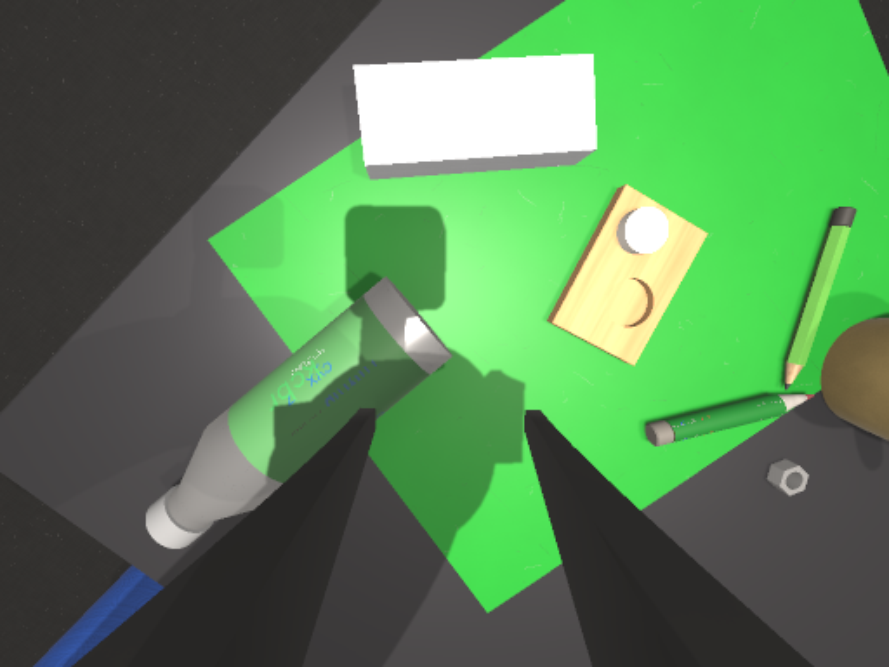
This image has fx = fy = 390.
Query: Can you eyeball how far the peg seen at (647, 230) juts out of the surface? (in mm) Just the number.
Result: 9
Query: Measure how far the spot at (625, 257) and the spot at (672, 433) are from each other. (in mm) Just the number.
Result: 115
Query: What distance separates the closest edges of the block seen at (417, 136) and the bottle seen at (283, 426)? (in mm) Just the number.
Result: 56
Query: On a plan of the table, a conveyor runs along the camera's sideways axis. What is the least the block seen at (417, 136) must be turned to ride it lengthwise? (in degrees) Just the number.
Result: 5
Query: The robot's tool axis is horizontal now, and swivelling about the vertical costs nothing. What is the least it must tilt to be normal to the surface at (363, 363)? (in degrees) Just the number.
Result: 86
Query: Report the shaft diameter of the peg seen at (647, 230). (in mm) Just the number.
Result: 26
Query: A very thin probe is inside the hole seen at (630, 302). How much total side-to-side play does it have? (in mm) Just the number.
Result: 30
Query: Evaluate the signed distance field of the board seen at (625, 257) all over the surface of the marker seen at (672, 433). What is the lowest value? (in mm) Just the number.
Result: 42
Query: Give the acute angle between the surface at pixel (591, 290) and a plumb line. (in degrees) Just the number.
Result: 90
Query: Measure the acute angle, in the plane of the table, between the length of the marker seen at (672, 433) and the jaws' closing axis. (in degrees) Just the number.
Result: 12
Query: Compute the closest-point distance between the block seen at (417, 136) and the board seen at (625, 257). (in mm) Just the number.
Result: 30
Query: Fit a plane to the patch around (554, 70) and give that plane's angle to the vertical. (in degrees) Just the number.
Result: 90
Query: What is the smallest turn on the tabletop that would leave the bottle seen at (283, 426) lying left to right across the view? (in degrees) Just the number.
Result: 40
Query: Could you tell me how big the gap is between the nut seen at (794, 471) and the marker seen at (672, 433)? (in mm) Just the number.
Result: 41
